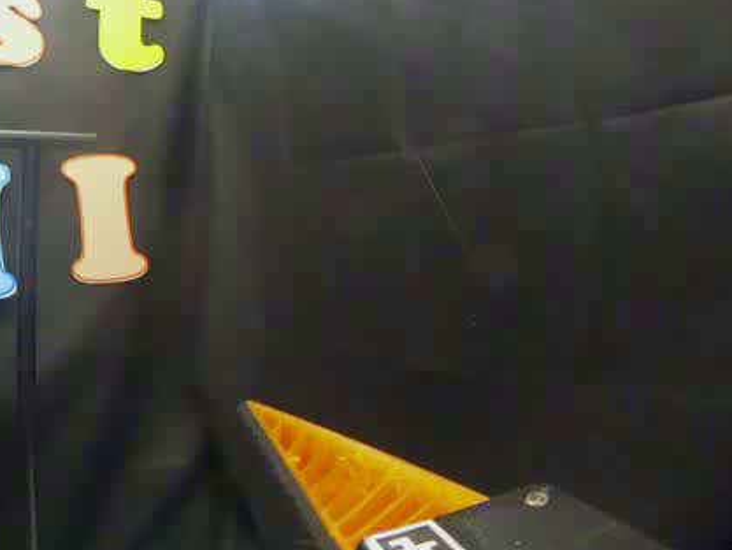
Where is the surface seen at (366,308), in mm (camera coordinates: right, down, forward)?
(2, 60, 917)

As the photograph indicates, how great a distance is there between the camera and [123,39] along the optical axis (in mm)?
1061

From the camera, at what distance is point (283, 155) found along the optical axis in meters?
1.060

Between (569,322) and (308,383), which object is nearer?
(569,322)

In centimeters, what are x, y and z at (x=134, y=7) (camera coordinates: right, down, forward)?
(-49.3, -69.3, 107.0)

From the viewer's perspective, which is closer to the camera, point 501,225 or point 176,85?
point 501,225

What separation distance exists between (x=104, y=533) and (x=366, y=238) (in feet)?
3.180

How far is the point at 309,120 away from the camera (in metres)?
1.021

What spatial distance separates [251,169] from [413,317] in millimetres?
506

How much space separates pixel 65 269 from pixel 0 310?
0.530ft

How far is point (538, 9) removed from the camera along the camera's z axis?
69.6cm

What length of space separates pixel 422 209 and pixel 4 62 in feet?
2.874

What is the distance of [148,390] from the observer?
115.6 cm

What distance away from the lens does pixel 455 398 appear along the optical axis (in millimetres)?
799

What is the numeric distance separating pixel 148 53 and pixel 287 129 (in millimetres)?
410

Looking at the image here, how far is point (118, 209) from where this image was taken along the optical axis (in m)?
1.048

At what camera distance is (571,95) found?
0.684m

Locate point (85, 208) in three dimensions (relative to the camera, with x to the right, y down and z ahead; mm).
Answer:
(-547, -142, 994)

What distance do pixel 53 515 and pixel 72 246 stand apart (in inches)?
27.69

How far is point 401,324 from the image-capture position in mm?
873
